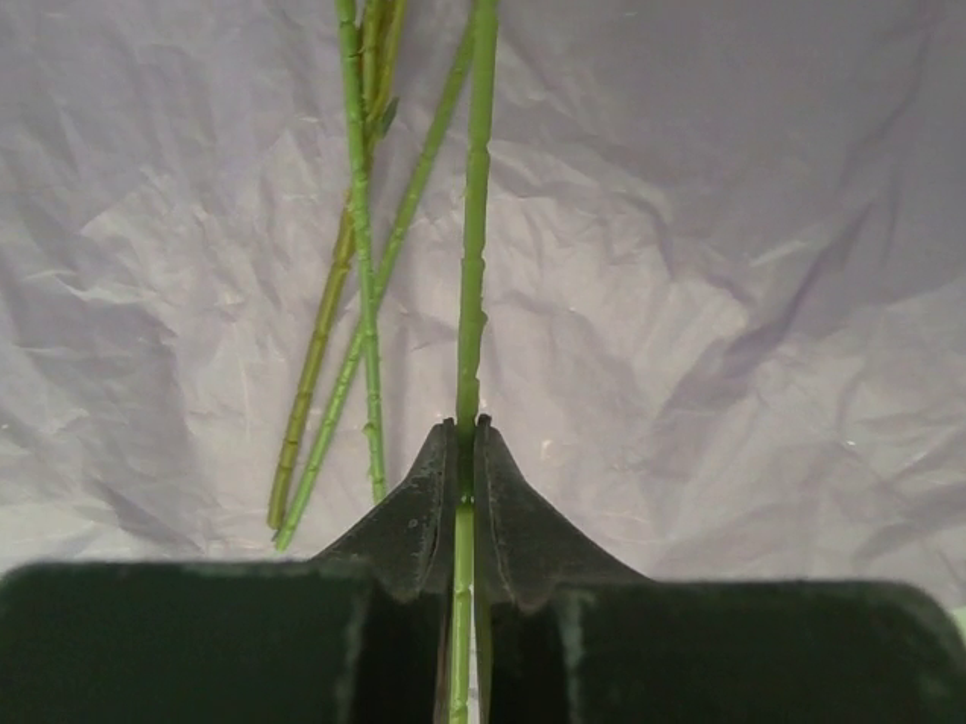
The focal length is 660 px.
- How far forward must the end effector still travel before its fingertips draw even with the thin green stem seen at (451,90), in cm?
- I'd say 11.0 centimeters.
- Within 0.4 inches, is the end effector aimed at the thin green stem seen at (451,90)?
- No
